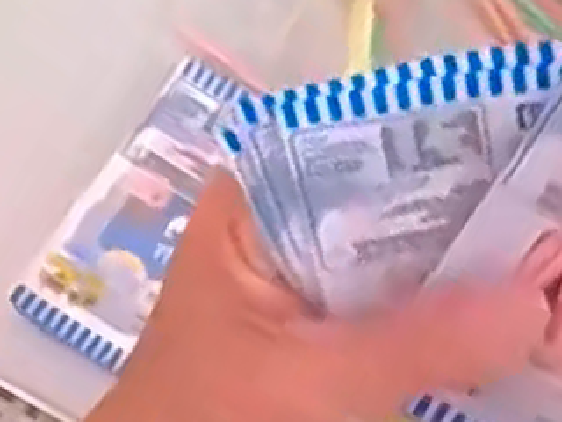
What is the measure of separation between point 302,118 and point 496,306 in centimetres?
5.3

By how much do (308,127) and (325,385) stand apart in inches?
2.17

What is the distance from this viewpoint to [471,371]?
10.18 inches

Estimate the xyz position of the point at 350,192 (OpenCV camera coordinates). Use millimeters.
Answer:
(14, -4, 257)

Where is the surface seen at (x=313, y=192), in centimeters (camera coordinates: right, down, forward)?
(0.6, -0.4, 25.7)

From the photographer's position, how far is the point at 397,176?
0.832 ft

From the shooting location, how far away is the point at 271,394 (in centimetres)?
26.9

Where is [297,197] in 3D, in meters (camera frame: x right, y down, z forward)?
(0.003, -0.003, 0.259)

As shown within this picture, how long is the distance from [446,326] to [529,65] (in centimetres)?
5.5

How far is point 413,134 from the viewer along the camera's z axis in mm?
247

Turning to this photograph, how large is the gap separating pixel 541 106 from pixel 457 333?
48 millimetres

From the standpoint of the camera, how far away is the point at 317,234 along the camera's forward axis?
26.5 cm

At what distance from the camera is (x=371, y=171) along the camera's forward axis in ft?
0.829

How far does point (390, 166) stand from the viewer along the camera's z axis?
252 millimetres

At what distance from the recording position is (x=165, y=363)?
27.7 cm

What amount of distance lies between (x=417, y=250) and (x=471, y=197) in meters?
0.017

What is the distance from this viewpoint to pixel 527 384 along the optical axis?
0.869 feet

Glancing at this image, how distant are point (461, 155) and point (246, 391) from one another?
6.7 cm
